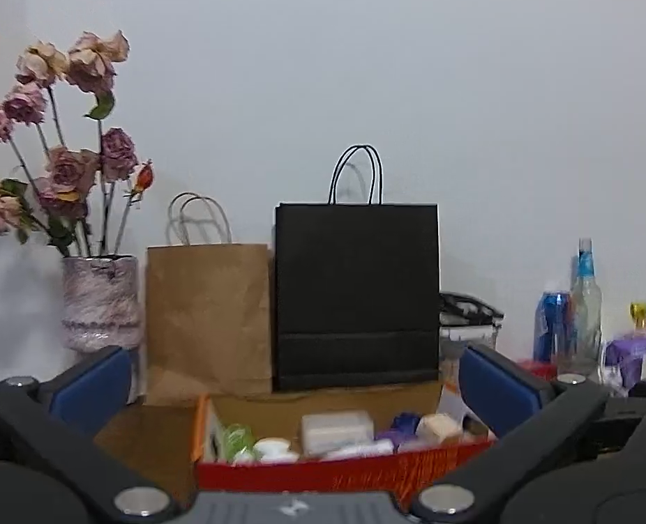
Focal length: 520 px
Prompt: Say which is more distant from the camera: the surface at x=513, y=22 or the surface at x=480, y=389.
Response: The surface at x=513, y=22 is further away.

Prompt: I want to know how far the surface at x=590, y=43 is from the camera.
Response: Around 95.0 centimetres.

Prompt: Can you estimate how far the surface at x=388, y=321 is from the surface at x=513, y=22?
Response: 65.4 centimetres

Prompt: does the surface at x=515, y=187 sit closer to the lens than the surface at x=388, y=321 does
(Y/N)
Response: N

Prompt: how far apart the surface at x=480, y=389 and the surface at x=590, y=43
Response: Best guess: 110.2 centimetres.

